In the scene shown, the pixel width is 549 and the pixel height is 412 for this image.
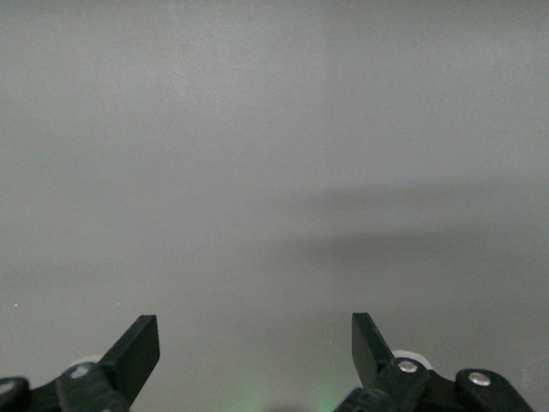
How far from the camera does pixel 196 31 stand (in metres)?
0.472

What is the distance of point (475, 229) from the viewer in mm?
541

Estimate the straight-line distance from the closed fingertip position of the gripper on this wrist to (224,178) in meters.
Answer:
0.387

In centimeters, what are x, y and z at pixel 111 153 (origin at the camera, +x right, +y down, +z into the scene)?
(-26.2, -8.9, 52.1)

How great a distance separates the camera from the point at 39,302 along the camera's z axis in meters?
0.593

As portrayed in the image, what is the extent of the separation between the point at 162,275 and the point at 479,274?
0.543m

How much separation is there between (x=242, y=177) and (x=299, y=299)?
23.4cm

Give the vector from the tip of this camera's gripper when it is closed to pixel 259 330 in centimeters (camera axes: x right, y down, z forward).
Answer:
(-2.2, 15.7, 43.5)

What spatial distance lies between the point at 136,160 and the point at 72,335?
0.359 metres

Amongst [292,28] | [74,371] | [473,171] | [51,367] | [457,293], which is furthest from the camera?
[51,367]

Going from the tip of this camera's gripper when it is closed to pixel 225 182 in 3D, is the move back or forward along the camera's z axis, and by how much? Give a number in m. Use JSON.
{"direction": "forward", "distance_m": 0.365}

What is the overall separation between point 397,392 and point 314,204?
44.7 centimetres

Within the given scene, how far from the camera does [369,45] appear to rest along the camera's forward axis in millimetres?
472

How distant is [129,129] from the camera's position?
510 mm

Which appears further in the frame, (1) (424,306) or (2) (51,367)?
(2) (51,367)

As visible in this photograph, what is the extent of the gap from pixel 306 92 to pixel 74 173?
15.35 inches

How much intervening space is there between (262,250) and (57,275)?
36.3 centimetres

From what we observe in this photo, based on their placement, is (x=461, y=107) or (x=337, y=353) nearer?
(x=461, y=107)

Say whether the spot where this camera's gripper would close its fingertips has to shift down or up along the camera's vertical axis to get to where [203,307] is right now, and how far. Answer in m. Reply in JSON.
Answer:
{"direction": "down", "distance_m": 0.112}

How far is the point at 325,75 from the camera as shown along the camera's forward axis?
0.484m

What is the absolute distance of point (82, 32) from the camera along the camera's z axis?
1.560 feet

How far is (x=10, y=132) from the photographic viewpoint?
0.515 metres

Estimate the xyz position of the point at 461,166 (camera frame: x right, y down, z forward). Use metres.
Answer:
(0.286, -0.067, 0.515)

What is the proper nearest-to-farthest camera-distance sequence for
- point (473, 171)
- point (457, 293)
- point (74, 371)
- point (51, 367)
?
1. point (74, 371)
2. point (473, 171)
3. point (457, 293)
4. point (51, 367)

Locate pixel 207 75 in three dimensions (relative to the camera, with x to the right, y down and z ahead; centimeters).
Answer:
(-10.3, -19.7, 48.8)

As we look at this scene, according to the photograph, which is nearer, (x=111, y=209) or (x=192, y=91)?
(x=192, y=91)

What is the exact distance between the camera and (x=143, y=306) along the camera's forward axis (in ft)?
1.941
